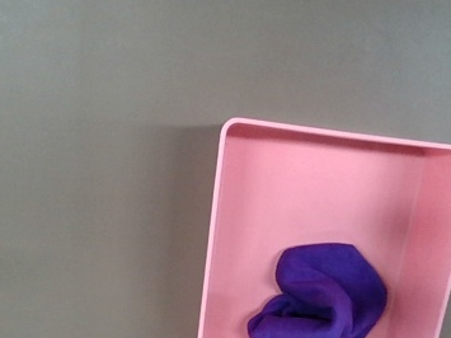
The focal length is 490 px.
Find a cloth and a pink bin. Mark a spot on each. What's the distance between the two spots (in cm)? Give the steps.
Cloth: at (306, 334), depth ≈ 53.5 cm
Pink bin: at (292, 184), depth ≈ 54.8 cm
Offset across the image ≈ 16.5 cm
Depth offset = 54.8 - 53.5 = 1.3 cm
Total distance = √(offset across the image² + depth offset²) = √(16.5² + 1.3²) = 16.6 cm
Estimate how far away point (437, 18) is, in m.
0.508
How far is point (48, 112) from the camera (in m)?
0.512
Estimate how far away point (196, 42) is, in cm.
50.2
